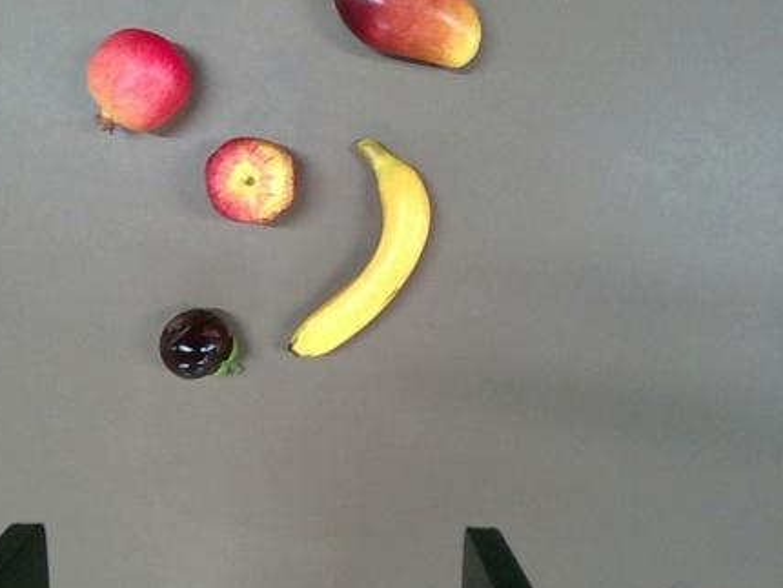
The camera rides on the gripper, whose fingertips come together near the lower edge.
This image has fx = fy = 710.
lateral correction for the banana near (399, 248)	Right
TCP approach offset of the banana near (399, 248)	413 millimetres
